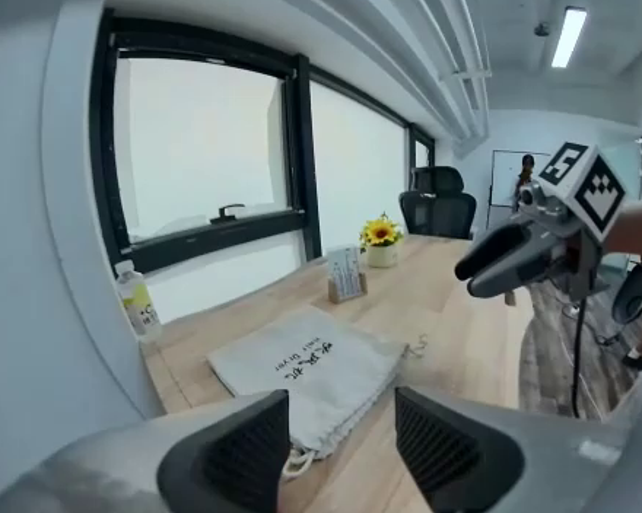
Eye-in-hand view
Relative to the camera, the bag @ (304, 362) sits at a depth of 0.35 meters.
The spot at pixel (339, 222) has a depth from the camera of 1.51 meters.
Relative to the camera, the spot at pixel (371, 114) sits at a depth of 1.66 meters.
The camera sees the spot at pixel (330, 161) at a depth of 1.36 meters.
Comparing the spot at pixel (320, 203) with the spot at pixel (142, 367), the object at greater depth is the spot at pixel (320, 203).
Along the camera's viewing axis, the spot at pixel (466, 226) is 1.12 meters out.
